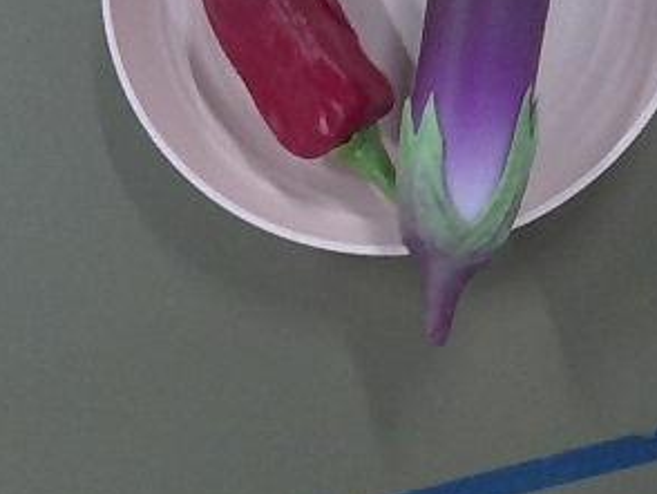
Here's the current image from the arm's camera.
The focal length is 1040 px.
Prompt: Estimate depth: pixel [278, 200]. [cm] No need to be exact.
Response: 34

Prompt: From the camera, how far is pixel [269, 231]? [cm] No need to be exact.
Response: 37

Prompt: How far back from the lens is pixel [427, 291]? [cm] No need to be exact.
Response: 31

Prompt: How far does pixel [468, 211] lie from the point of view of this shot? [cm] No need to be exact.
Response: 29

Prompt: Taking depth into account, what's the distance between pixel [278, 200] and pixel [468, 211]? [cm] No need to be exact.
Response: 8

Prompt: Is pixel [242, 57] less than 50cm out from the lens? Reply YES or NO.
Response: YES

